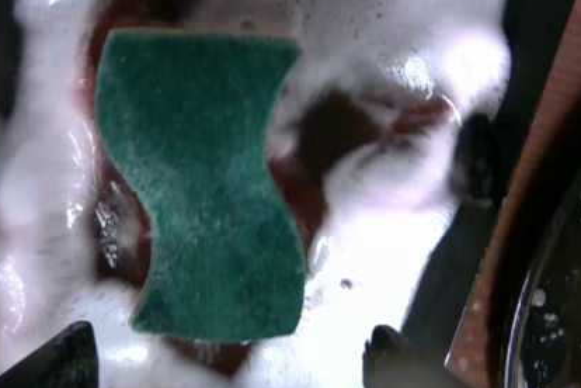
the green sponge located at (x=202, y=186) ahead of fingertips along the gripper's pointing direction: 7.6cm
